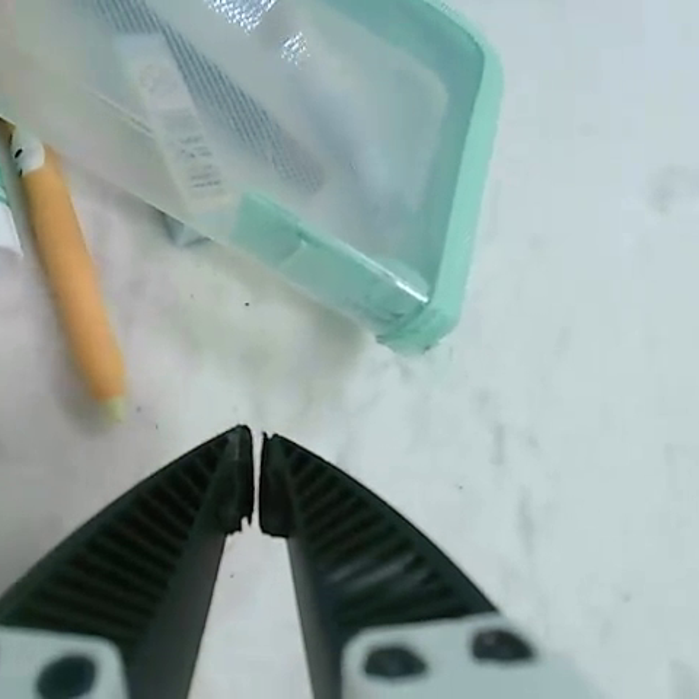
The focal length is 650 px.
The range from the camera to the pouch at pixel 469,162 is 7.3 inches.
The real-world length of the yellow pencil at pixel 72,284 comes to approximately 3.0 inches.
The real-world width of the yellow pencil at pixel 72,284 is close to 0.5 inches.
